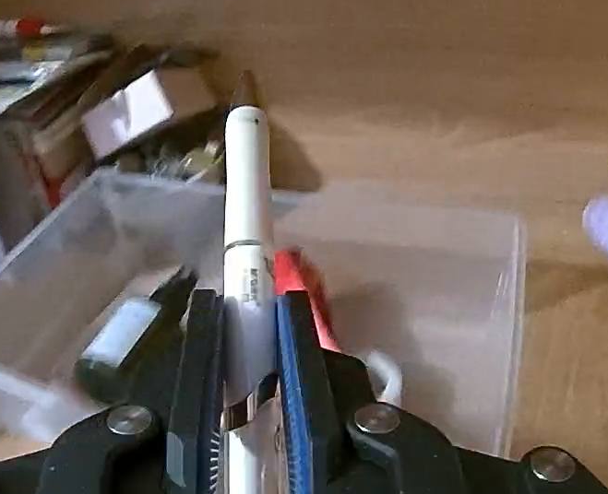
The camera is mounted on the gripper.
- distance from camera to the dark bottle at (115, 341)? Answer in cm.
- 27.2 cm
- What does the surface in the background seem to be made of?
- It seems to be made of wood, or something with a wood-grain finish.
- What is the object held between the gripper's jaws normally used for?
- It looks like a pen, which is normally used for writing.
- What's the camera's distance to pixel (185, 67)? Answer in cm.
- 38.8 cm
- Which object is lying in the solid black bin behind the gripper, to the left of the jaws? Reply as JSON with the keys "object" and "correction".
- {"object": "a small dark bottle with a pale label", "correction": "The bin is clear and see-through, not solid black."}
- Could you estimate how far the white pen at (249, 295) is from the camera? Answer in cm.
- 11.7 cm
